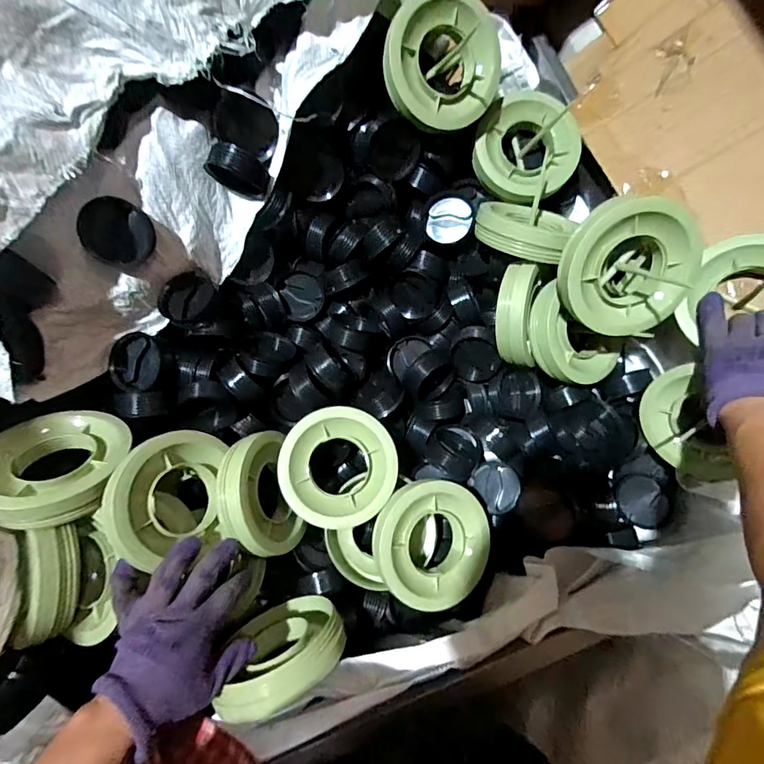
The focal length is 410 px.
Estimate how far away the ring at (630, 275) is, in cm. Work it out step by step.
Edges: (558, 263), (701, 262)
Real span ~ 14.8 cm
Apparent span = sqrt((701 - 558)**2 + (263 - 262)**2) = 143 px
Distance from the camera = focal length * real span / apparent span = 410 * 14.8 / 143 = 42.4 cm
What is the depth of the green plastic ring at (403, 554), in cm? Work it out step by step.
Edges: (431, 480), (431, 613)
Real span ~ 15.0 cm
Apparent span = 613 - 480 = 133 px
Distance from the camera = focal length * real span / apparent span = 410 * 15.0 / 133 = 46.2 cm
